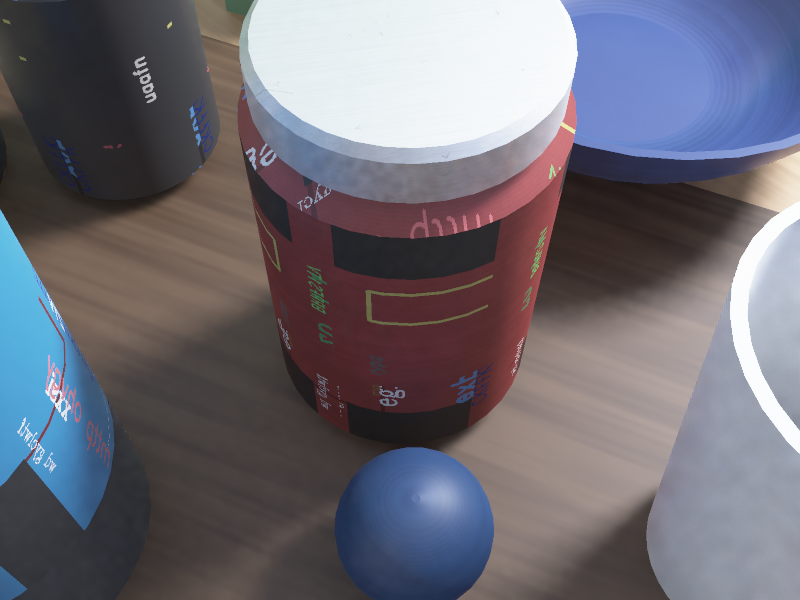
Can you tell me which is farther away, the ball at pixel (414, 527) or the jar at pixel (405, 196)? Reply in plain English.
Of the ball at pixel (414, 527) and the jar at pixel (405, 196), the more distant from the viewpoint is the ball.
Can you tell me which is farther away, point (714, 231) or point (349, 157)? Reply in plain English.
Of point (714, 231) and point (349, 157), the more distant from the viewpoint is point (714, 231).
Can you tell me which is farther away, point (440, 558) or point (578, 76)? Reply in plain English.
Of point (440, 558) and point (578, 76), the more distant from the viewpoint is point (578, 76).
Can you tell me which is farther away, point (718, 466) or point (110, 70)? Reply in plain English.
Of point (718, 466) and point (110, 70), the more distant from the viewpoint is point (110, 70).
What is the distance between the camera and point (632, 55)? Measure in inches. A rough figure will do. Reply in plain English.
Point (632, 55) is at a depth of 14 inches.
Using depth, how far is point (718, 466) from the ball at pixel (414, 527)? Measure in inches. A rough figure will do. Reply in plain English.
Measured point to point, point (718, 466) and the ball at pixel (414, 527) are 3 inches apart.
